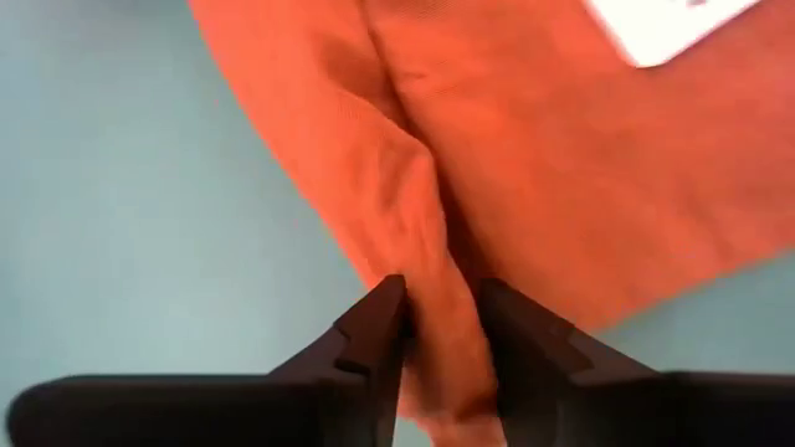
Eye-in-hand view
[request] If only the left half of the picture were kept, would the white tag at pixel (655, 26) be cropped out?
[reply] Yes
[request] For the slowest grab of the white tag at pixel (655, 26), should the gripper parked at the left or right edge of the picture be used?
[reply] Left
